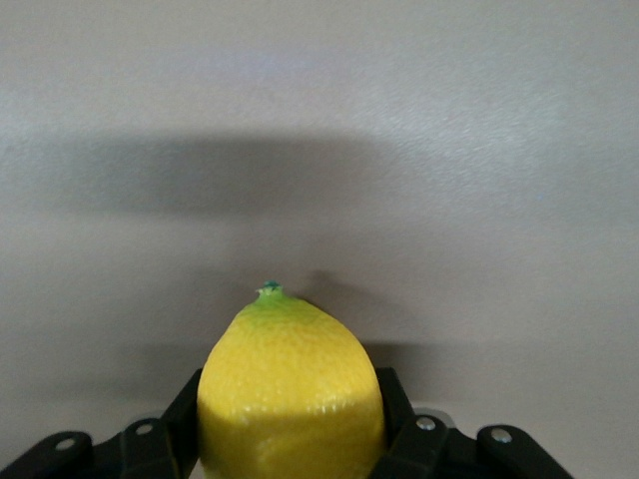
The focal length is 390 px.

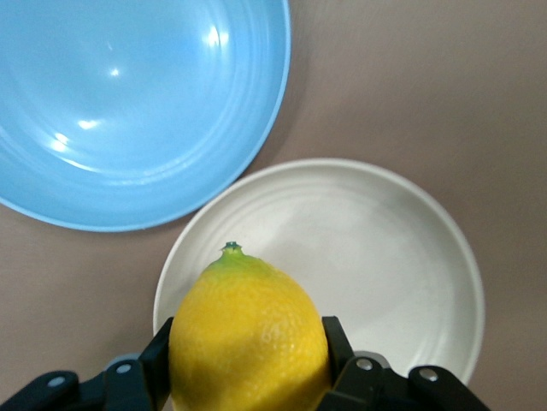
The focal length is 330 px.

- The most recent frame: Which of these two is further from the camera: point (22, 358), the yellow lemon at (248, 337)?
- Point (22, 358), it's more distant.
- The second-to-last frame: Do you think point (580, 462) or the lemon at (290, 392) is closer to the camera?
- The lemon at (290, 392) sits closer.
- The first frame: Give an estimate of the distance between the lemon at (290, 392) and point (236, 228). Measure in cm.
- Around 6.9 cm, point to point.
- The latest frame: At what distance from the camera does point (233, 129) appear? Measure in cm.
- 20.4 cm from the camera.
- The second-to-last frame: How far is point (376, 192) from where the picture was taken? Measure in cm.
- Approximately 15.2 cm.
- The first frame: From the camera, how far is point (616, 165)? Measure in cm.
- 14.7 cm.
